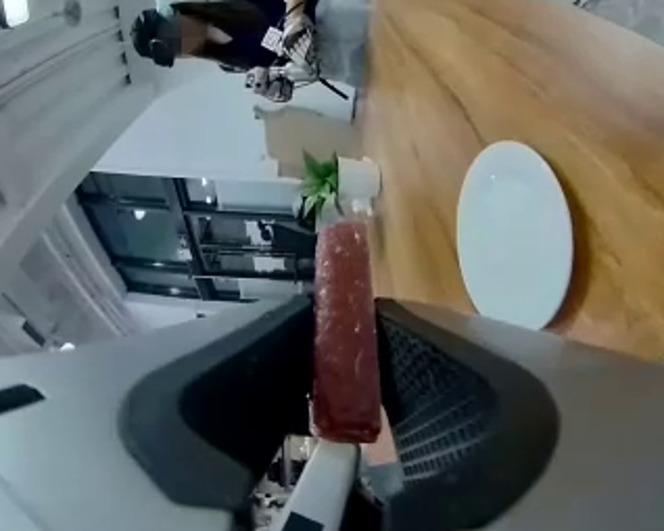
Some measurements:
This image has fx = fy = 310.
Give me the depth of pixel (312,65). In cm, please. 80.5
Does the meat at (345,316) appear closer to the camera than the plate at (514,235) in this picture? Yes.
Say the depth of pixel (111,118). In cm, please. 234.6
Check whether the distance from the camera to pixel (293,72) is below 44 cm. No.
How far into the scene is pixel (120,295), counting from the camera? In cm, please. 589.0
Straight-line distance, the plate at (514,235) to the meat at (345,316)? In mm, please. 188
